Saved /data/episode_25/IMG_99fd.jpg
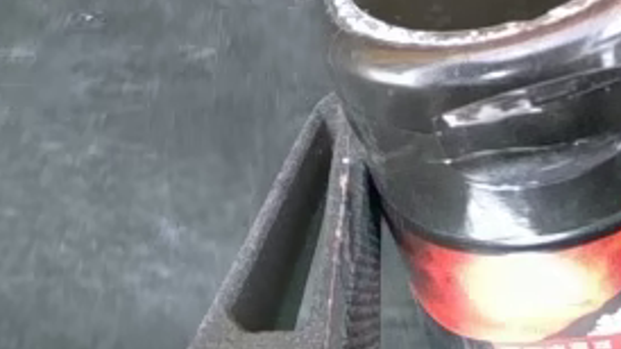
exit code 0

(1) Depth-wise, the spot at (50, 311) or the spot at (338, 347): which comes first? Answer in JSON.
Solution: {"value": "spot at (338, 347)"}
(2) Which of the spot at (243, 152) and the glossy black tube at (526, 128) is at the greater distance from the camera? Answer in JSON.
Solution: {"value": "spot at (243, 152)"}
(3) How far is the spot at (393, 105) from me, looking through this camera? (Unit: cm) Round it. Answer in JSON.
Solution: {"value_cm": 8}
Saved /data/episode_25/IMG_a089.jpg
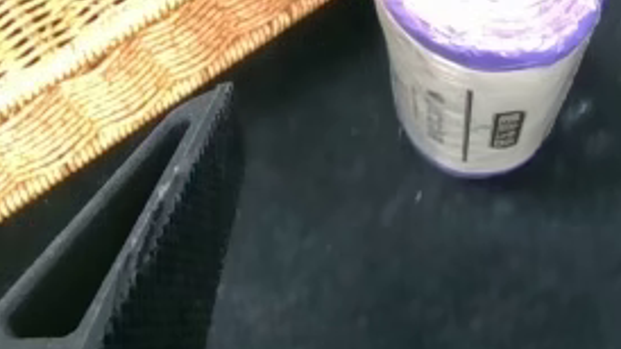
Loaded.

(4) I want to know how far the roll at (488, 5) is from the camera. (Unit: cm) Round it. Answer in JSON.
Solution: {"value_cm": 18}
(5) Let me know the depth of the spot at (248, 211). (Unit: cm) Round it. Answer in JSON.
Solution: {"value_cm": 30}
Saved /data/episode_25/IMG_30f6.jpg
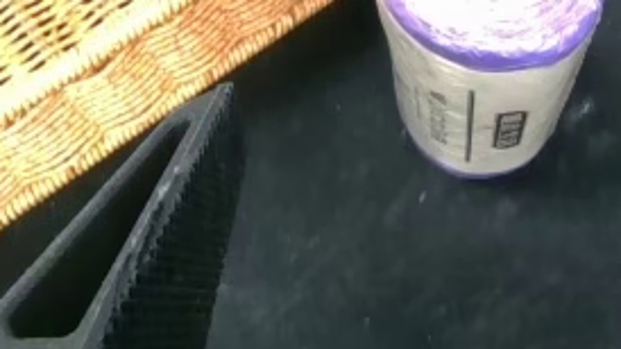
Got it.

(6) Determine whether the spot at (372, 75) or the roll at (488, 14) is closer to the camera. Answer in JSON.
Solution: {"value": "roll at (488, 14)"}
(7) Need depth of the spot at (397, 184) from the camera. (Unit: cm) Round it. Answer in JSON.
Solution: {"value_cm": 29}
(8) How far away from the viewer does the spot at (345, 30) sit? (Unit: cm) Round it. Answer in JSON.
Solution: {"value_cm": 32}
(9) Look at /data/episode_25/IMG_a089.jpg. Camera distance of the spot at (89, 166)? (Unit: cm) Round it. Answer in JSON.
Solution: {"value_cm": 31}
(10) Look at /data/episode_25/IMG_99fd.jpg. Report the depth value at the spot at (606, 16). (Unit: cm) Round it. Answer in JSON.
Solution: {"value_cm": 7}
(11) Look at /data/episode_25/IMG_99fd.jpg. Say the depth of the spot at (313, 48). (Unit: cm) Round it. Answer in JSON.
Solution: {"value_cm": 15}
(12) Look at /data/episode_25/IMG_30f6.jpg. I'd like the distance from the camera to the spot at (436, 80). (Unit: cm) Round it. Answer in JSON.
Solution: {"value_cm": 21}
